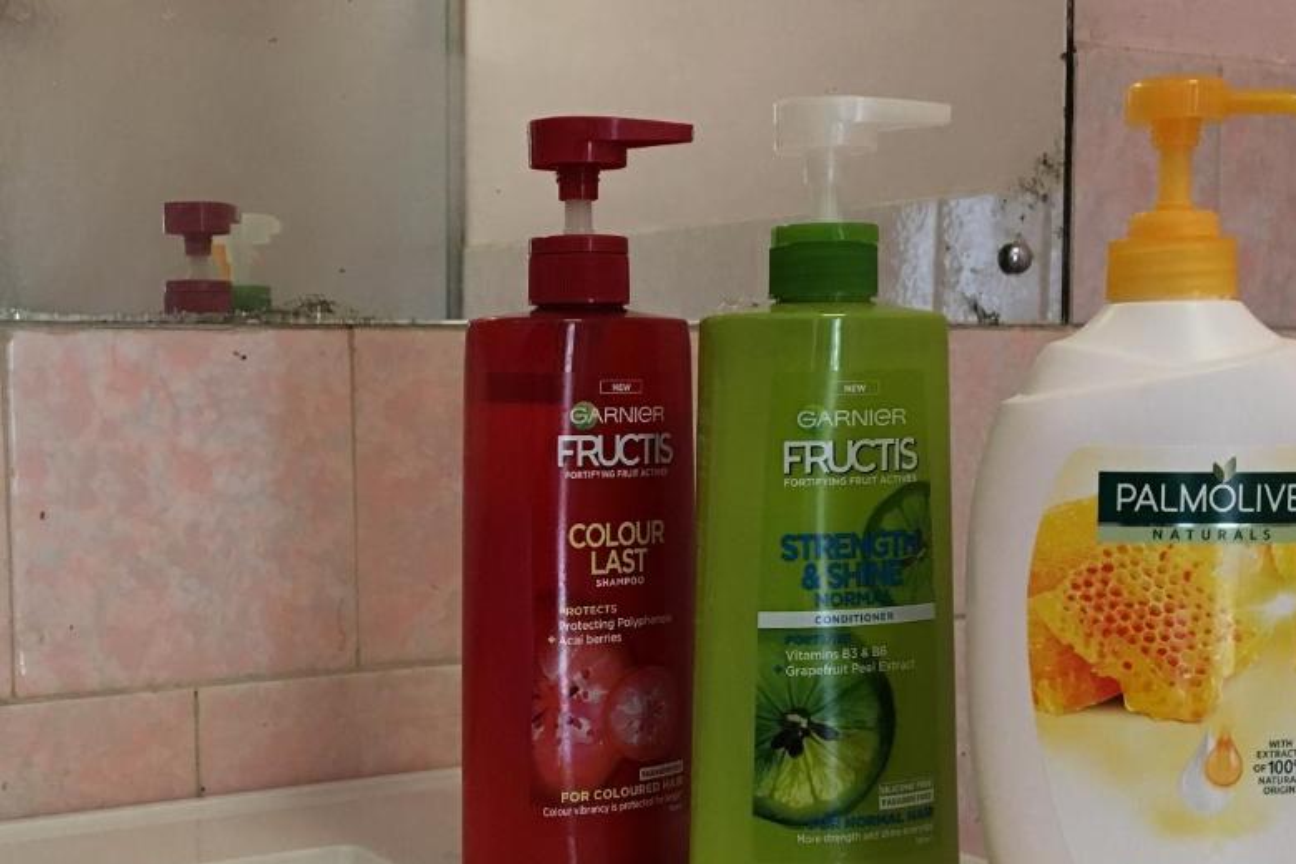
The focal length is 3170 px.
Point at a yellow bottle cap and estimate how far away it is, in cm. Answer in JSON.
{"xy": [1175, 220], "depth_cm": 86.5}
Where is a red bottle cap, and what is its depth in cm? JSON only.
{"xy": [579, 183], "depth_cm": 97.5}
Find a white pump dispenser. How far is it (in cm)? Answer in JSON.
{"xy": [843, 135], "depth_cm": 94.7}
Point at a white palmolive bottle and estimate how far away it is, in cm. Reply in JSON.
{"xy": [1173, 630], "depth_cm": 84.1}
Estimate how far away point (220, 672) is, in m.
1.086
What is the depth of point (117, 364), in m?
1.054
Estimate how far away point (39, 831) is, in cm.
104.7
